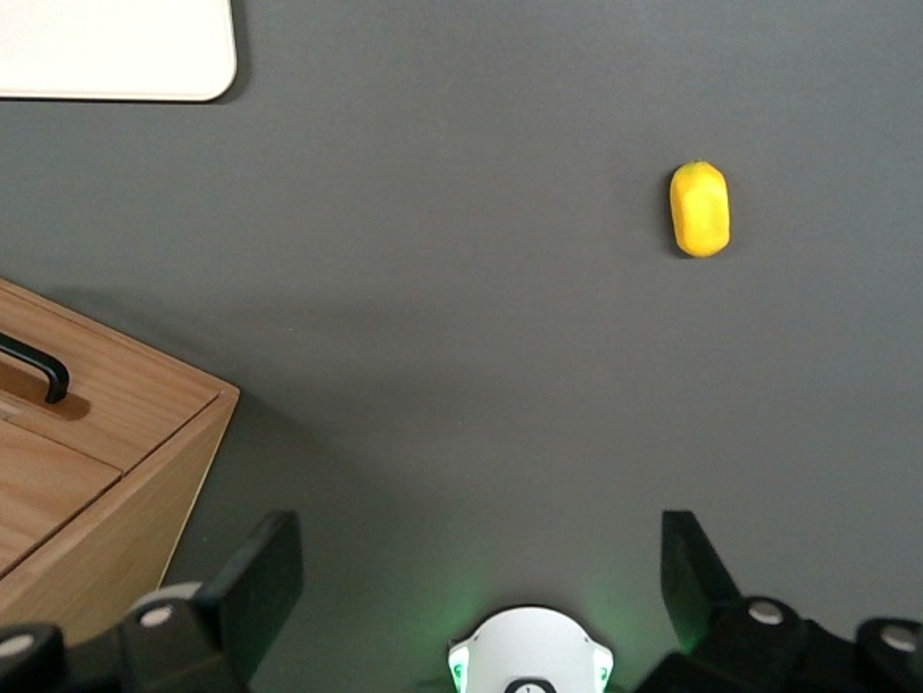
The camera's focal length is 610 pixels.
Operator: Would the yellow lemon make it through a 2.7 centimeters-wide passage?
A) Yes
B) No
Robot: B) No
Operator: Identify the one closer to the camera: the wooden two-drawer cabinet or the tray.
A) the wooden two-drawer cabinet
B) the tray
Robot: A) the wooden two-drawer cabinet
